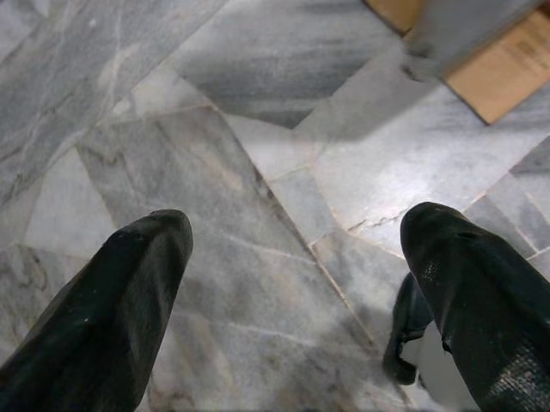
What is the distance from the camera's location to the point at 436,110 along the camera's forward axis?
0.639 metres

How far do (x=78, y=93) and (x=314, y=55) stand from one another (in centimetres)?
55.6

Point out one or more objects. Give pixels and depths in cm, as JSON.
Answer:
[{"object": "marble floor", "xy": [258, 147], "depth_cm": 69.2}]

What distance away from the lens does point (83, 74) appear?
0.813m

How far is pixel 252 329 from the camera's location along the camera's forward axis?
65.0 centimetres

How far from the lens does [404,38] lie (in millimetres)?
668

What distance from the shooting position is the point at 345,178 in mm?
652

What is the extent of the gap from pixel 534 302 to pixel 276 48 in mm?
743

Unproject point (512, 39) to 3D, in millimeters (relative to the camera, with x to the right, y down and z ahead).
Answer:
(430, -305, 631)

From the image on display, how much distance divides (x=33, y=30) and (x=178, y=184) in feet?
1.930

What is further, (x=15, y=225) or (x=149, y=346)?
(x=15, y=225)

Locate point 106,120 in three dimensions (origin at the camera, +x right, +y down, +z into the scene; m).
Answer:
(-0.388, -0.192, 0.778)

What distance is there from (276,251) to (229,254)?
3.63 inches

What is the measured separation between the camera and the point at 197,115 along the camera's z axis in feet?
2.389

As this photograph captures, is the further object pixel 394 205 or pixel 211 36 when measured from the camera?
pixel 211 36

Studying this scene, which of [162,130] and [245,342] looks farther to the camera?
[162,130]

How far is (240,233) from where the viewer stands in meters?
0.676

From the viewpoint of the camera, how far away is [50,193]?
2.579ft
